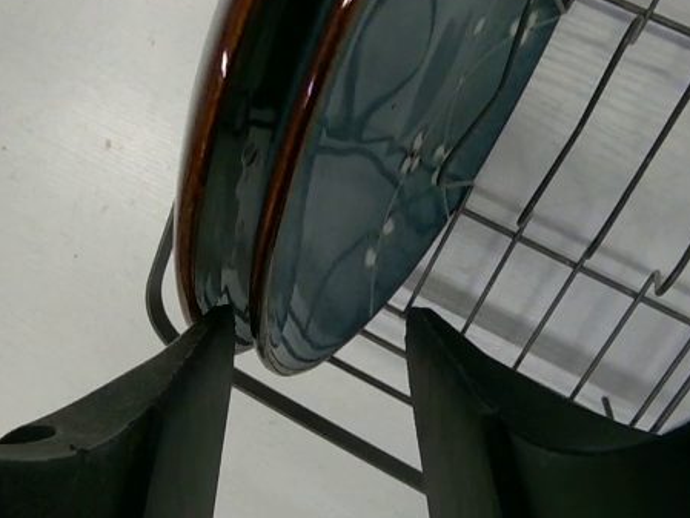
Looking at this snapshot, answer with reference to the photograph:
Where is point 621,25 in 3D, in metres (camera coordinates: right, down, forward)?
(0.124, -0.105, 0.268)

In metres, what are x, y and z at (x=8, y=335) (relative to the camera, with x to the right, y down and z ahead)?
(-0.221, 0.051, 0.391)

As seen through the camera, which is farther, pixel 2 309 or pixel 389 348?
pixel 2 309

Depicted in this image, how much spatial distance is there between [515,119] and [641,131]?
2.23 inches

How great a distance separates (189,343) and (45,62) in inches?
11.38

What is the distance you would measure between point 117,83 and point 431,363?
28.2cm

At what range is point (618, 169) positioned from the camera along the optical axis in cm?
28.5

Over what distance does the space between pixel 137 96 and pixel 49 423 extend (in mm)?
282

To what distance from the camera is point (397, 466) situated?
355mm

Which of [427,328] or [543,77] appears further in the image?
[543,77]

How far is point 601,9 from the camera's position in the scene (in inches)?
10.55

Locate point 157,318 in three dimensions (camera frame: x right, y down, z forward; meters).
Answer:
(-0.113, 0.036, 0.362)

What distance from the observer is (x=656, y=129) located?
0.908 ft

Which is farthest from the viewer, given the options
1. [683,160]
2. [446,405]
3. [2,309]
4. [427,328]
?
[2,309]

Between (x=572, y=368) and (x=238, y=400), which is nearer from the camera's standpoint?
(x=572, y=368)

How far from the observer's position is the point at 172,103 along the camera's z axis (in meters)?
0.33

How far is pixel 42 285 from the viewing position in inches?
14.76

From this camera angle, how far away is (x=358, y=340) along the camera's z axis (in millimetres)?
340

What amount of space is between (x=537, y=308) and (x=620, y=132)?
0.09 metres

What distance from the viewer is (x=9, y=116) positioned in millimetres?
348

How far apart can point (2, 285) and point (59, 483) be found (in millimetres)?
384

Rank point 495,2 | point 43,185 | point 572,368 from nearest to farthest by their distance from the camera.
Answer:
point 495,2
point 572,368
point 43,185

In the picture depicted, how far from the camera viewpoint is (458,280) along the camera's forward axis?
315 mm
